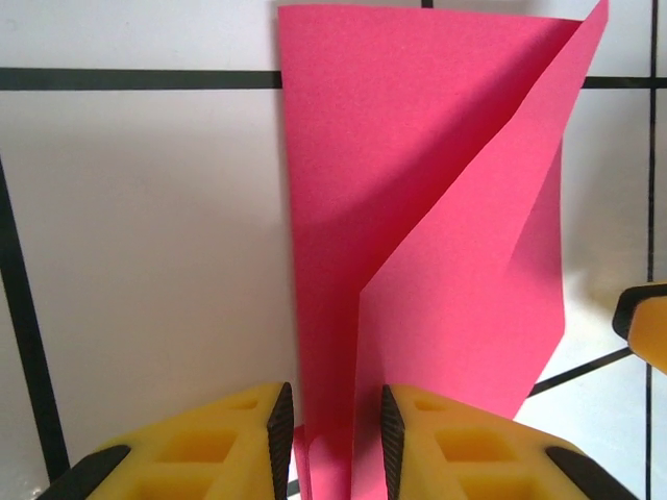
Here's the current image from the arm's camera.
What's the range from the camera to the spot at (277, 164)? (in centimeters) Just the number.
9.5
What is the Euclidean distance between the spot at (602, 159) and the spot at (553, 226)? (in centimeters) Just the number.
3.3
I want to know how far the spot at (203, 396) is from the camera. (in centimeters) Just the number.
9.4
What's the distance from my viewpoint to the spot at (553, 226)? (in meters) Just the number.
0.134
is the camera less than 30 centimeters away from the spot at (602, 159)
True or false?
True
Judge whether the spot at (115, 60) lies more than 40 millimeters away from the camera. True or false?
True
